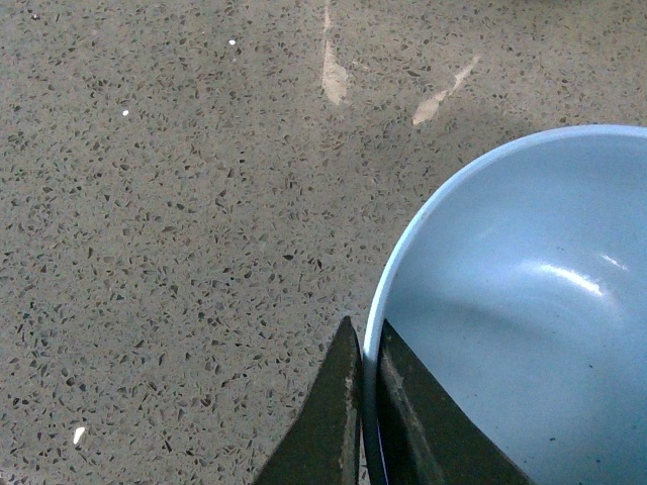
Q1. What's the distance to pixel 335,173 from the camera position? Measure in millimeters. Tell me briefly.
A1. The distance from the camera to pixel 335,173 is 168 millimeters.

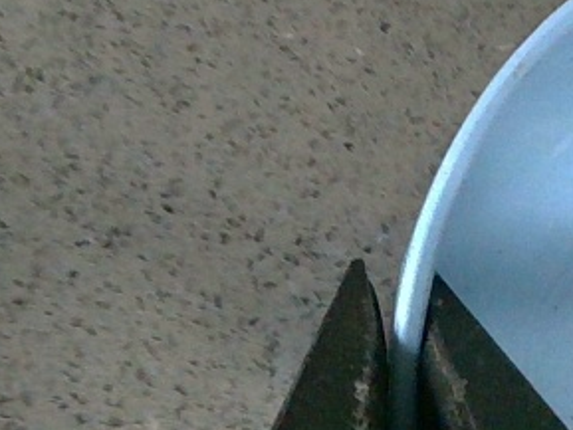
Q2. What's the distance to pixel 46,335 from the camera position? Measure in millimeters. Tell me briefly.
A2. The distance from the camera to pixel 46,335 is 183 millimeters.

